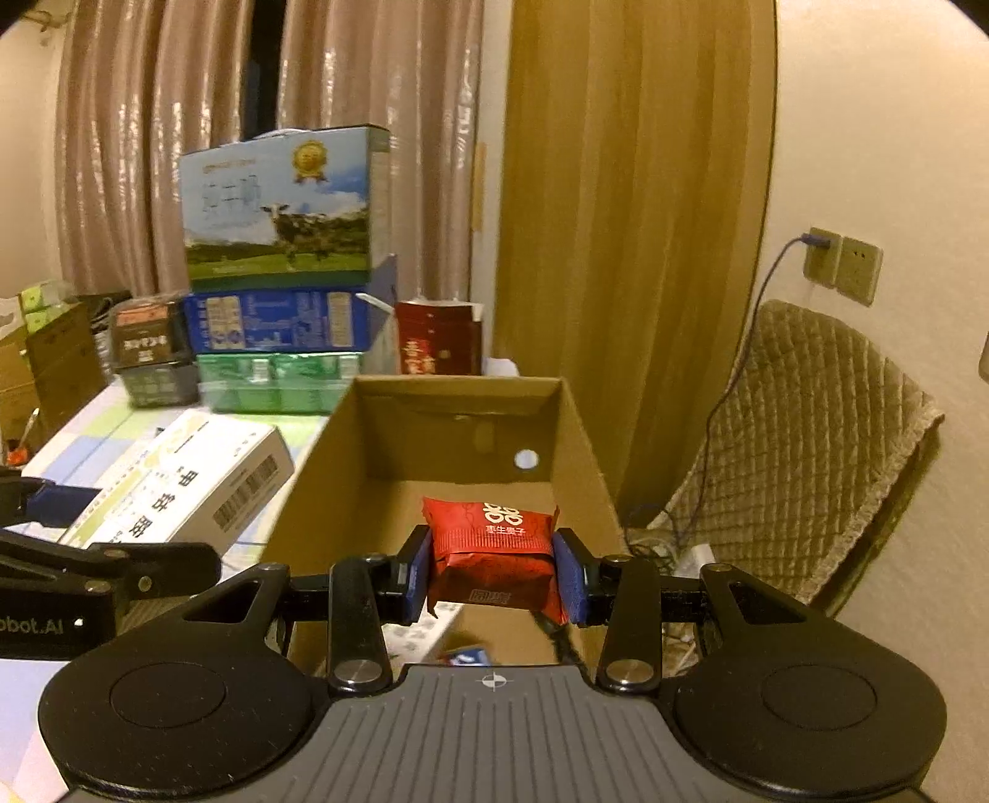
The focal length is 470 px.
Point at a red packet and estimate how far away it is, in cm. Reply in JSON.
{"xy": [492, 553], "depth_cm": 12.4}
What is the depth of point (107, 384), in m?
1.197
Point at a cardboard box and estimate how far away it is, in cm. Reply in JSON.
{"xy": [400, 441], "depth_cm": 47.0}
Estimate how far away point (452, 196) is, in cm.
134.9
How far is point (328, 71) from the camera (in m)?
1.085
